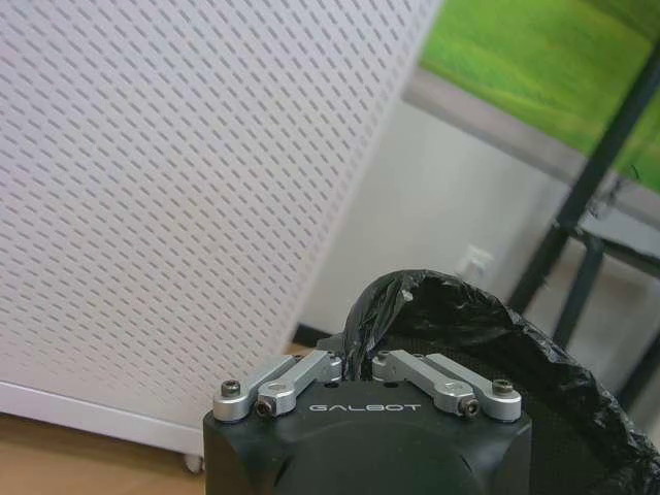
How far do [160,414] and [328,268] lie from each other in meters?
0.602

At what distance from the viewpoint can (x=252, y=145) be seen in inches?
18.00

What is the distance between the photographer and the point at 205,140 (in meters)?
0.449

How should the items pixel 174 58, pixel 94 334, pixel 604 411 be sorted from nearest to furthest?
1. pixel 604 411
2. pixel 174 58
3. pixel 94 334

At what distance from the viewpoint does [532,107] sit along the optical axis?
1026mm

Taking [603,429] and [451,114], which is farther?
[451,114]

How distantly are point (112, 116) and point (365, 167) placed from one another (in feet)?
0.937

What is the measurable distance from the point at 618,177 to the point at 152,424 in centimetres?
126.1

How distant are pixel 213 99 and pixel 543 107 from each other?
918 mm

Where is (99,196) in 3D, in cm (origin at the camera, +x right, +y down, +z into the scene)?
(-25.9, -6.5, 45.0)

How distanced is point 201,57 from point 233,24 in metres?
0.048

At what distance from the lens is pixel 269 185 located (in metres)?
0.473

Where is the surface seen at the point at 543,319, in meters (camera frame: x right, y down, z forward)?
(0.642, 0.195, 1.223)

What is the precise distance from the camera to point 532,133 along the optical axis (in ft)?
3.432

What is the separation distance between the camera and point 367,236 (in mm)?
1069

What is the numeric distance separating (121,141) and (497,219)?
3.131ft

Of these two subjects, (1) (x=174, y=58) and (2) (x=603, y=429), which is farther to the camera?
(1) (x=174, y=58)

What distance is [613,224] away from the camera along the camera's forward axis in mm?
1160

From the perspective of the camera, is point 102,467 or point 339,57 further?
point 102,467

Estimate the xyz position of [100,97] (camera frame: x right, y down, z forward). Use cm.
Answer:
(-24.2, -16.5, 42.1)

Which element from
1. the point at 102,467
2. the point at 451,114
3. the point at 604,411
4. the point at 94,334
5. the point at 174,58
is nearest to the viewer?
the point at 604,411

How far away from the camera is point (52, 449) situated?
0.548 m

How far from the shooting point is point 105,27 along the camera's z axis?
0.404m
